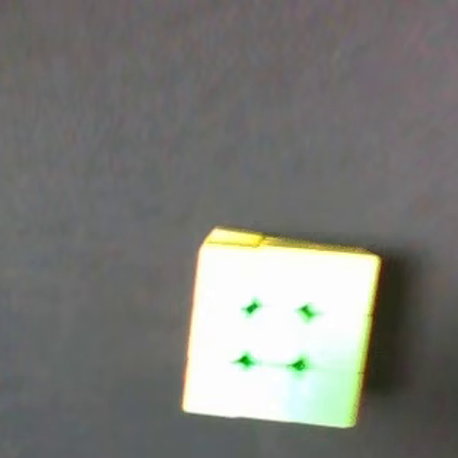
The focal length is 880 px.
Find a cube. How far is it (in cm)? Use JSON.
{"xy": [283, 305], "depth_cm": 28.5}
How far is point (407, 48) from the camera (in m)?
0.31
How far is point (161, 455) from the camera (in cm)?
35.6
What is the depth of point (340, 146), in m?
0.32
